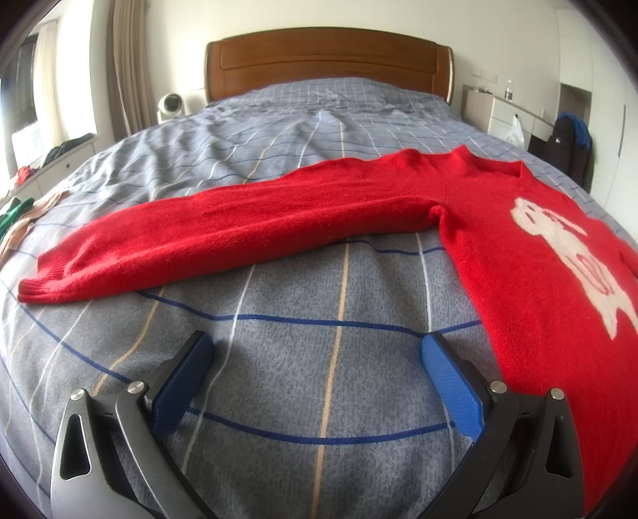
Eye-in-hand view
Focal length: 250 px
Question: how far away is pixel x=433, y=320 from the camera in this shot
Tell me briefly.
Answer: The z-distance from the camera to pixel x=433, y=320 is 9.5 centimeters.

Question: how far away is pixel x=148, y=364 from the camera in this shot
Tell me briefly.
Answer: The z-distance from the camera to pixel x=148, y=364 is 7.7 centimeters.

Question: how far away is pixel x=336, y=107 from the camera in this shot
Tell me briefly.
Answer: The z-distance from the camera to pixel x=336, y=107 is 84.4 centimeters.

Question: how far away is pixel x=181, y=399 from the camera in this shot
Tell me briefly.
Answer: The z-distance from the camera to pixel x=181, y=399 is 6.3 centimeters.

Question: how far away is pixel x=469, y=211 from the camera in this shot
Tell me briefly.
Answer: The z-distance from the camera to pixel x=469, y=211 is 15.6 centimeters.

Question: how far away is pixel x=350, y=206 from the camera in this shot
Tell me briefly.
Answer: The z-distance from the camera to pixel x=350, y=206 is 13.4 centimeters.

